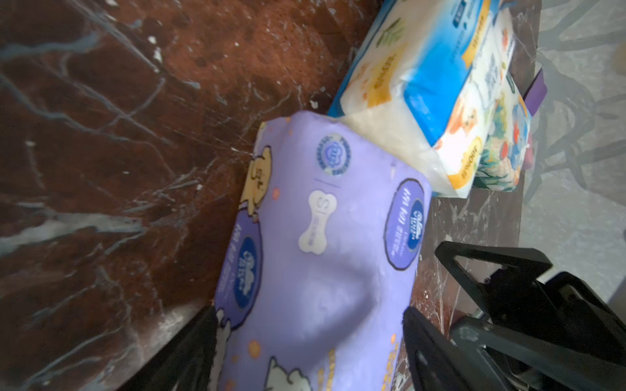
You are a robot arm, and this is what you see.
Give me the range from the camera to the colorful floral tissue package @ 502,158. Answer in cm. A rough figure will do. 21
